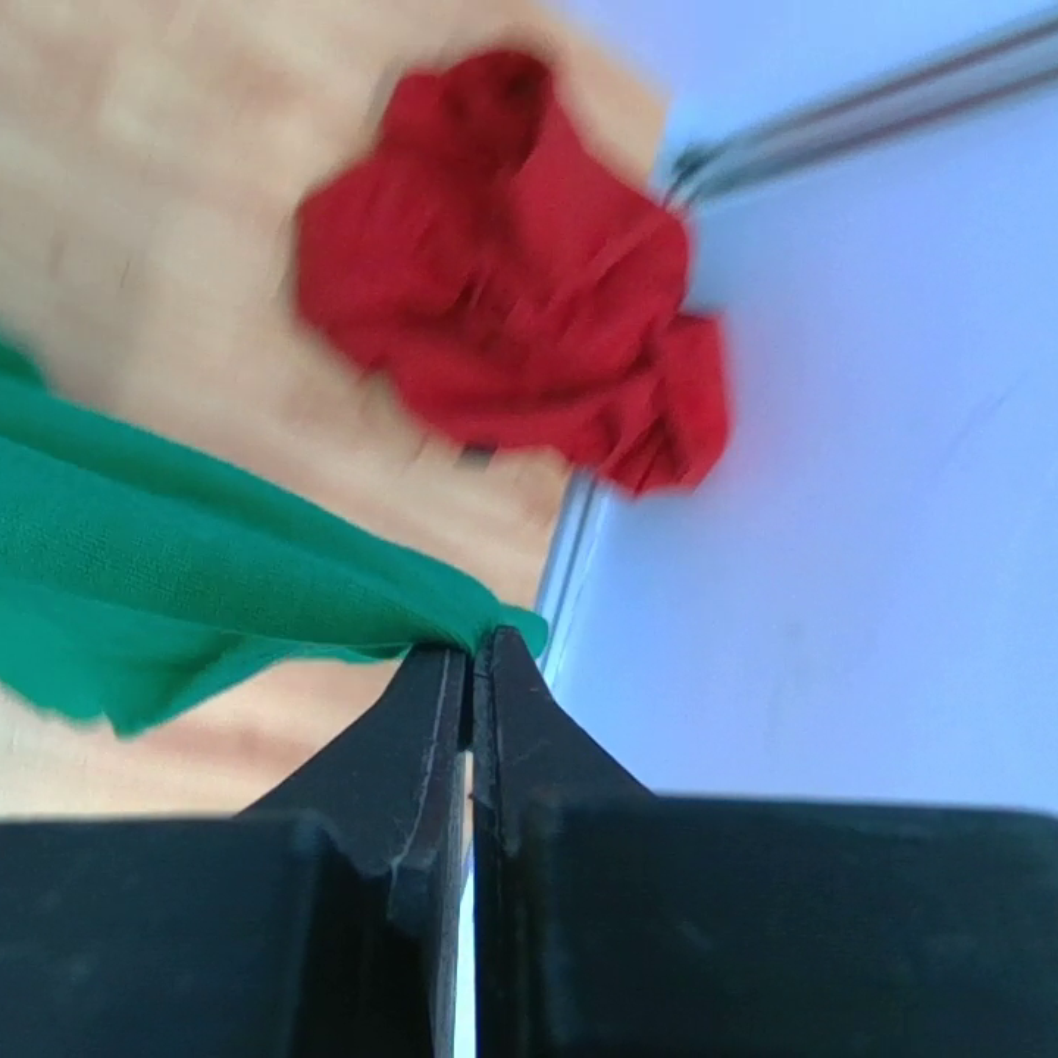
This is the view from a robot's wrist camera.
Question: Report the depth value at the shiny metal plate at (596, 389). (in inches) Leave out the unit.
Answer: shiny metal plate not visible

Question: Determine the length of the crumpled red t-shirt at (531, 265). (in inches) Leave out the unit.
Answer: 10.3

